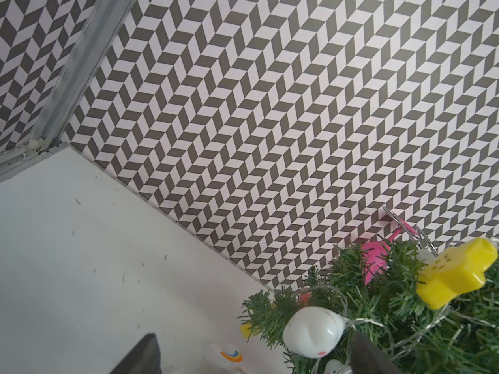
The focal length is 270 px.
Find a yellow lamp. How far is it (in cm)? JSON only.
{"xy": [453, 277], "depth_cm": 18.0}
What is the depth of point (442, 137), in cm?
51.7
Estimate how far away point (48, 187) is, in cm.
42.0
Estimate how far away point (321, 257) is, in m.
0.645
